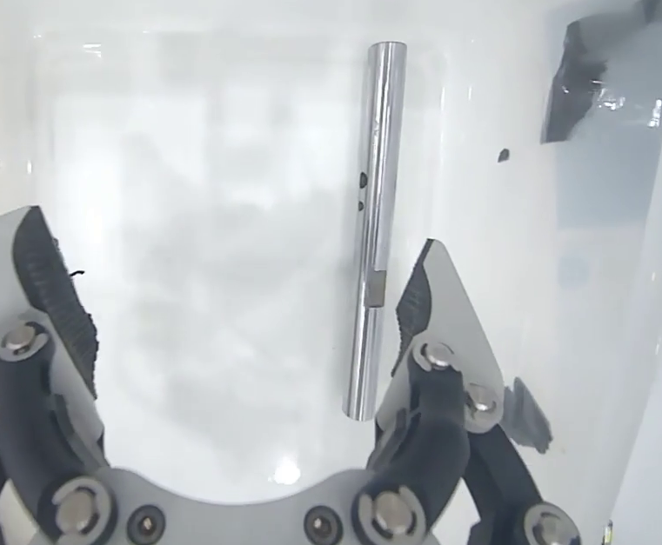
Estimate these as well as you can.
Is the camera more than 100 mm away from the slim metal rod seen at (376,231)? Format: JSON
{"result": true}
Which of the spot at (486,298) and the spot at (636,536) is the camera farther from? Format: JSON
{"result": "spot at (636,536)"}
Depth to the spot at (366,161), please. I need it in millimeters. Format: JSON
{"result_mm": 173}
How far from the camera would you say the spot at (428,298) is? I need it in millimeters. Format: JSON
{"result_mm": 112}
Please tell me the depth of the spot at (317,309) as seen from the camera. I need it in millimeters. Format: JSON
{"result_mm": 187}
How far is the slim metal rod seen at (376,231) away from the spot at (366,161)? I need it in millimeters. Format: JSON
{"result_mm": 29}
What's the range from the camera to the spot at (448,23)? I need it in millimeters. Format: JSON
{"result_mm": 160}
